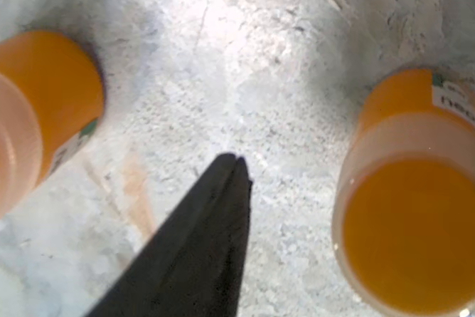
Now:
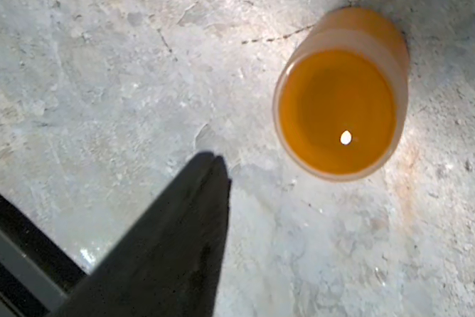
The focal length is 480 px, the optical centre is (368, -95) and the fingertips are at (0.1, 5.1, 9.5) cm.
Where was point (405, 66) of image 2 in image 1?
[97, 82]
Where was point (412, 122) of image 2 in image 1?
[123, 141]
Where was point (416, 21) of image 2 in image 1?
[98, 28]
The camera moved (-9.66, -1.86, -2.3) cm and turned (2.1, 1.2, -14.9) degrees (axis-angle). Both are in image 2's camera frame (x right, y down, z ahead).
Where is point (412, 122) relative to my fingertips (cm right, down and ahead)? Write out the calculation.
Same point in image 1: (123, 141)
Lens distortion: small
Without the rotation = (123, 141) rotated by (-2.1, -1.2, 14.9) degrees = (50, 91)
Disparity in x = 50 - 412 = -362 px
Pixels from centre = 50 - 368 = -318 px
Depth = (focal length · move right - pixels from centre · move ahead) / disparity = (480 · (-9.66) - (-318) · (-2.3)) / (-362) = (-4636.8 - 731.4) / (-362) = -5368.2 / (-362) = 14.8 cm
Right of the camera ≈ 1.4 cm
Down from the camera ≈ 6.2 cm
From the fingertips = (right, down, depth) - fingertips = (1.4, 6.2, 14.8) - (0.1, 5.1, 9.5) = (1.3, 1.1, 5.3) cm
Would the fingertips close on that exact spot? no
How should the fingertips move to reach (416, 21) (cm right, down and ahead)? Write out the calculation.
Same point in image 1: (98, 28)
Lens distortion: small
Without the rotation = (98, 28) rotated by (-2.1, -1.2, 14.9) degrees = (57, -28)
Disparity in x = 57 - 416 = -359 px
Pixels from centre = 57 - 368 = -311 px
Depth = (focal length · move right - pixels from centre · move ahead) / disparity = (480 · (-9.66) - (-311) · (-2.3)) / (-359) = (-4636.8 - 715.3) / (-359) = -5352.1 / (-359) = 14.9 cm
Right of the camera ≈ 1.5 cm
Down from the camera ≈ 3.4 cm
From the fingertips = (right, down, depth) - fingertips = (1.5, 3.4, 14.9) - (0.1, 5.1, 9.5) = (1.4, -1.7, 5.4) cm
Would the fingertips close on that exact spot? no
